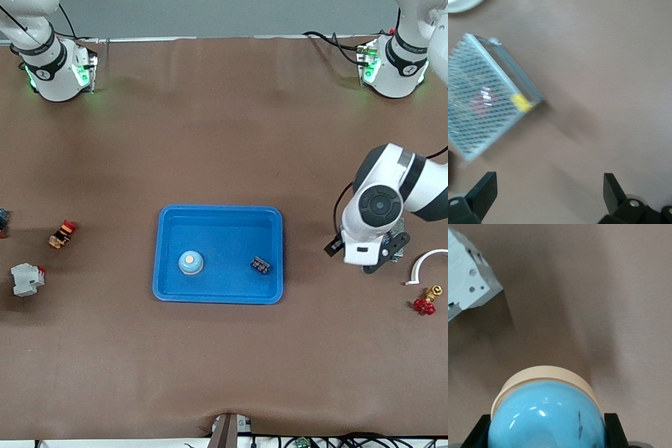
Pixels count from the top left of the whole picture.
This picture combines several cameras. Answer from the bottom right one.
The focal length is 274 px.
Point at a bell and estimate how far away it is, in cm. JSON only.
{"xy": [545, 435], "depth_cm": 11.6}
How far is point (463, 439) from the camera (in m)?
0.200
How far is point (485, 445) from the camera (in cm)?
13.3
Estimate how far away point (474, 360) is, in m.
0.192
